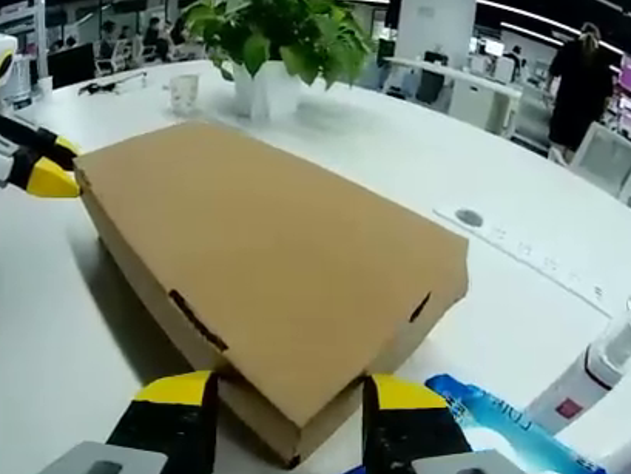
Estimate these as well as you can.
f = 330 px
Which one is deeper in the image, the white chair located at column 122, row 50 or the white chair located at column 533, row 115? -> the white chair located at column 122, row 50
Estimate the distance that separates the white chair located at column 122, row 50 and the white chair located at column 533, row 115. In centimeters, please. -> 608.8 centimeters
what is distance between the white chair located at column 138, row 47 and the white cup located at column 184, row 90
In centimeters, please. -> 557.0 centimeters
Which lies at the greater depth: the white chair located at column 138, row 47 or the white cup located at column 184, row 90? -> the white chair
